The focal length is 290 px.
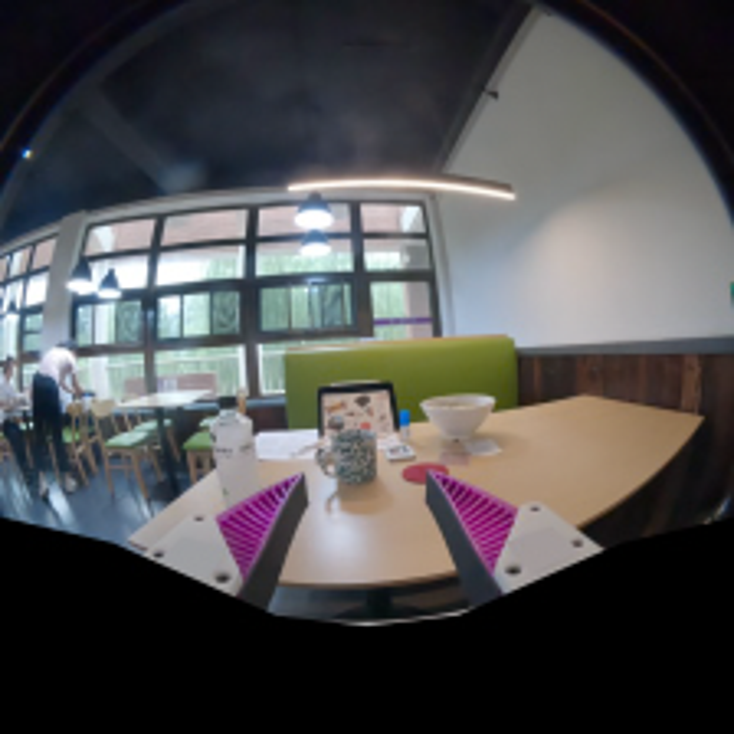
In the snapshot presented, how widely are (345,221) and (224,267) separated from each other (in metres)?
1.640

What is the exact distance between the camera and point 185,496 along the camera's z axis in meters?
0.394

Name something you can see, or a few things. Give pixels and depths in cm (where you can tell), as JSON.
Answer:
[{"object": "person", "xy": [50, 401]}, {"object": "white container", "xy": [234, 437], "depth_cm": 36.9}, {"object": "small patterned cup", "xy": [348, 457], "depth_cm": 48.6}, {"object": "white bowl", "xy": [457, 417], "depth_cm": 66.4}, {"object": "pale wooden table", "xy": [558, 460], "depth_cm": 45.4}, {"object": "long strip light", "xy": [401, 185], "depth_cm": 124.4}]

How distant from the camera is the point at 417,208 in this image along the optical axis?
3512mm

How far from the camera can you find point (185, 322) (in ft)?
9.511

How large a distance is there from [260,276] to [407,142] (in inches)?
92.02

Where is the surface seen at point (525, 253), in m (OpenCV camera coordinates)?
(1.123, -0.797, 1.711)

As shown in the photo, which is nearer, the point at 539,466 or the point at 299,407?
the point at 539,466

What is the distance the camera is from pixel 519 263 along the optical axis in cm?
181.9

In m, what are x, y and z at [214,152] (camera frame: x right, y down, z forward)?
(-1.643, -2.269, 2.024)

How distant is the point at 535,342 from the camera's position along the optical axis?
1759mm

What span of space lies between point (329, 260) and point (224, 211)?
1595mm

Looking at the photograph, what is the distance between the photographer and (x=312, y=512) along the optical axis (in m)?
0.383

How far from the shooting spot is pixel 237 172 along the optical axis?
2499mm

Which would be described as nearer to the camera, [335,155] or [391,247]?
[335,155]

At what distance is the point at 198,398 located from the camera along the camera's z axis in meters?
2.180

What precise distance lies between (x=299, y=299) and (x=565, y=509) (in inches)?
132.16

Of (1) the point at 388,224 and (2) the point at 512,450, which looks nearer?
(2) the point at 512,450
